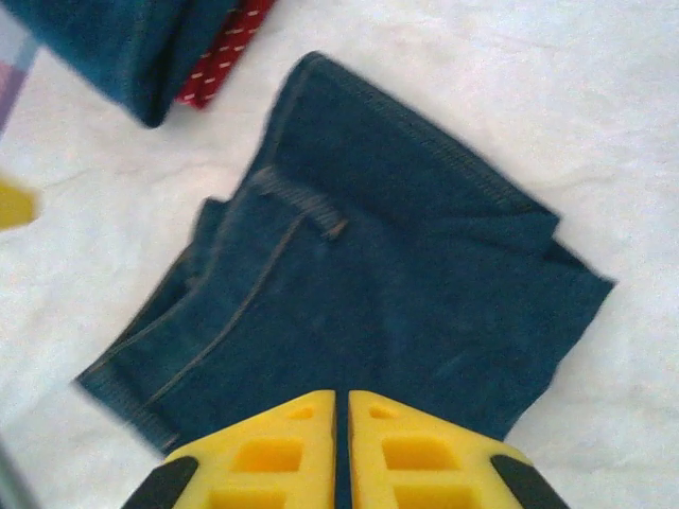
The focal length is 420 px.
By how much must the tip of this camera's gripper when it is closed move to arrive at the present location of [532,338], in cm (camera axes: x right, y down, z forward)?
(9.3, 0.4, 10.5)

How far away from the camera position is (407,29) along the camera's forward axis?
0.907 ft

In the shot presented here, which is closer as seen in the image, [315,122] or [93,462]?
[315,122]

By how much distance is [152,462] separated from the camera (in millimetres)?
322

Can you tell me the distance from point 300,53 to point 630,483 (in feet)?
1.080

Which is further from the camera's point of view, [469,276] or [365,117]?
[365,117]

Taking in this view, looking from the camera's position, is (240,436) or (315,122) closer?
(240,436)

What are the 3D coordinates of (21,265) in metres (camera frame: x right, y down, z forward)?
(-0.331, 0.010, 0.437)

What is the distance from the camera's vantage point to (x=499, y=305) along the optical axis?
0.664 ft

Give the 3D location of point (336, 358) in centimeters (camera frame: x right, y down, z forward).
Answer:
(0.1, 5.7, 23.0)

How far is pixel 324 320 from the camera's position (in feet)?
0.770

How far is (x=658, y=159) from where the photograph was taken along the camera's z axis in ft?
0.677

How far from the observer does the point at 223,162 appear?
1.085 feet

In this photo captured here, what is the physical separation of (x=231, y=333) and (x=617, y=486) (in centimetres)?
21.3

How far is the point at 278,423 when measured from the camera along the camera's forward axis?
74mm

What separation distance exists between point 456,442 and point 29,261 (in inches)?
19.63

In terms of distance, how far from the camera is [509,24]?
247 mm

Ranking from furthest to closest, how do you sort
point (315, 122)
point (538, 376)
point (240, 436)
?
point (315, 122)
point (538, 376)
point (240, 436)

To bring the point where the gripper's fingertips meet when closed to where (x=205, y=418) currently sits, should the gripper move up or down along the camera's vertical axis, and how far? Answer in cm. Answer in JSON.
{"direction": "down", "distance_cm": 6.0}

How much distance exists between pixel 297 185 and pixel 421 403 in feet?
0.461

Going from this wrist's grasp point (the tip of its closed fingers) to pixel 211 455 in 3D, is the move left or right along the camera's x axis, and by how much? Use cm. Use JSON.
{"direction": "left", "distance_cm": 2.1}

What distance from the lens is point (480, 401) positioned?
20.6 cm

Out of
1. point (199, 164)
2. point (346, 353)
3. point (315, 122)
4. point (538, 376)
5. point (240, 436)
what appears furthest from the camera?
point (199, 164)

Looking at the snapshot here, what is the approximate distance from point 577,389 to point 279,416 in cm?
19.0

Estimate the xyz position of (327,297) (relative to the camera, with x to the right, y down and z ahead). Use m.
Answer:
(-0.004, 0.023, 0.235)

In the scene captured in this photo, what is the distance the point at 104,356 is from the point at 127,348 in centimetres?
1.4

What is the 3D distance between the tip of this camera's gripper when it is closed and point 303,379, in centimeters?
14.8
